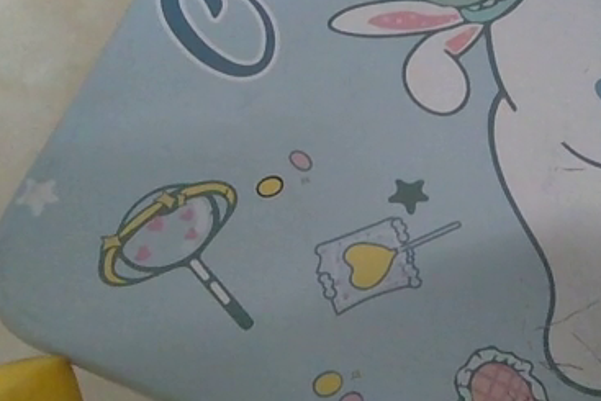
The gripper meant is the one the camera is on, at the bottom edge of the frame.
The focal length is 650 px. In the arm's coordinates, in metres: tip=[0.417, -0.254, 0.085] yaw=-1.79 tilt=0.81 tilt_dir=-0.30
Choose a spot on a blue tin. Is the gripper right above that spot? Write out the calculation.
Blue tin: at (292, 252)
Going straight down, the gripper lands at: (400, 395)
Error right in the picture: about -0.017 m
Error up in the picture: about 0.021 m
Picture right, in the arm's axes = (cos(yaw), sin(yaw)) = (cos(-1.79), sin(-1.79)) = (-0.217, -0.976)
Picture up, in the arm's axes = (-sin(yaw), cos(yaw)) = (0.976, -0.217)
Move = error right * picture right + error up * picture up = -0.017 * (-0.217, -0.976) + 0.021 * (0.976, -0.217) = (0.024, 0.012) m
New position = tip + move = (0.417, -0.254) + (0.024, 0.012) = (0.441, -0.242) m
Distance to move = sqrt(0.024^2 + 0.012^2) = 0.027 m
Lined up (within 0.02 m)? 0.027 >= 0.02, so no
